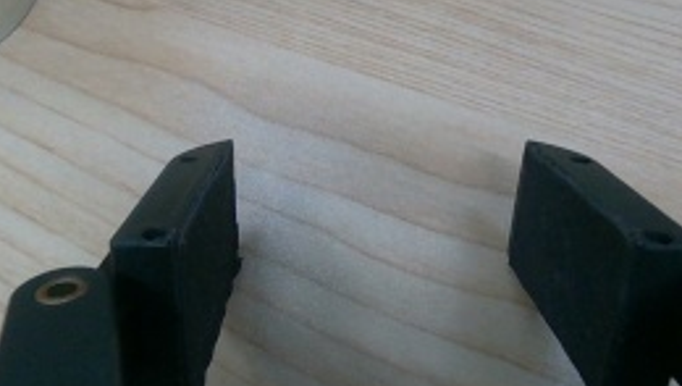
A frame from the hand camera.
Let me know whether the surface at (638, 224) is farther from the camera than 0.03 m.
Options: No | Yes
Yes
how far between the surface at (318, 61) and the surface at (599, 266)
Options: 0.081 m | 0.148 m | 0.044 m | 0.024 m
0.081 m
How far into the scene is the surface at (234, 256), counting from the camera?
Options: 0.193 m | 0.108 m
0.108 m
What's the range from the camera to the surface at (279, 379)?
Options: 0.046 m | 0.101 m
0.101 m
Which of the two, the surface at (567, 235) or the surface at (667, 87), is further from the camera?
Options: the surface at (567, 235) | the surface at (667, 87)
the surface at (667, 87)
I want to know how far the surface at (318, 61) is from the camera.
Options: 0.093 m | 0.133 m
0.133 m
